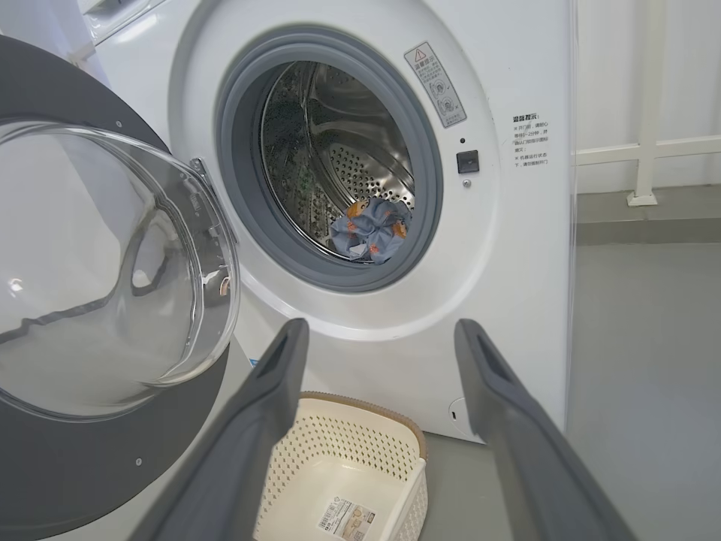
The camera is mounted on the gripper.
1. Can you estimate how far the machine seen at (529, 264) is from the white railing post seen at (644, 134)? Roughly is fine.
30 in
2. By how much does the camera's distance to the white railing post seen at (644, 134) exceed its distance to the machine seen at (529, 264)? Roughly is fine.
19 in
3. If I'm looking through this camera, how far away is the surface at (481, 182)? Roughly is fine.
14 in
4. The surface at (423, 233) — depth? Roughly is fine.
17 in
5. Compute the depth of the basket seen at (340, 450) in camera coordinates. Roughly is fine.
23 in
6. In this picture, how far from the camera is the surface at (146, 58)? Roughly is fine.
18 in
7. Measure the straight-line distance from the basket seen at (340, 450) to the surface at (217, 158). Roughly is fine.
19 in
